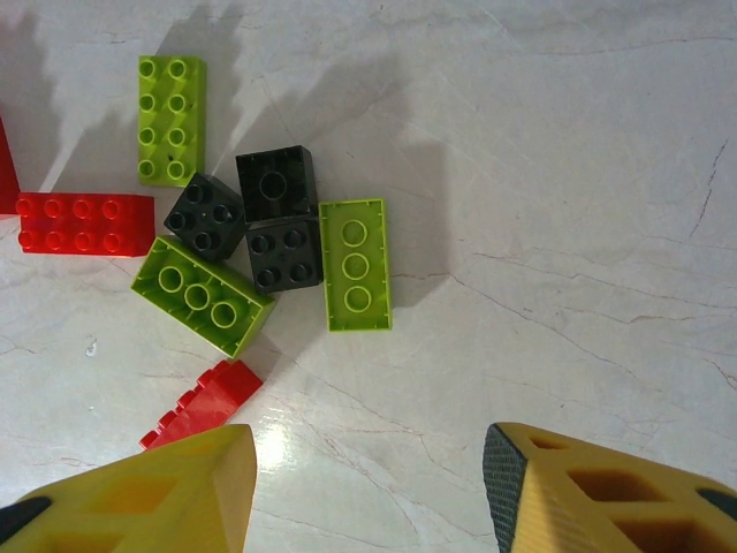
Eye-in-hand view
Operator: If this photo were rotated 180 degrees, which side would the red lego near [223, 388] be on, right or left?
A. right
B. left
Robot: A
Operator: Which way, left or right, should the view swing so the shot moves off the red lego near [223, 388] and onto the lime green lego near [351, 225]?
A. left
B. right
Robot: B
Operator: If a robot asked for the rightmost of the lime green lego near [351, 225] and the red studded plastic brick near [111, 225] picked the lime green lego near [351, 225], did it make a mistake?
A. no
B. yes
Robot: A
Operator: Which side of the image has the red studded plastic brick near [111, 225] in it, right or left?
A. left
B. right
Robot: A
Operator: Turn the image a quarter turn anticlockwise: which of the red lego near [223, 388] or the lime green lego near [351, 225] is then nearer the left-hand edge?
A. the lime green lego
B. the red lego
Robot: A
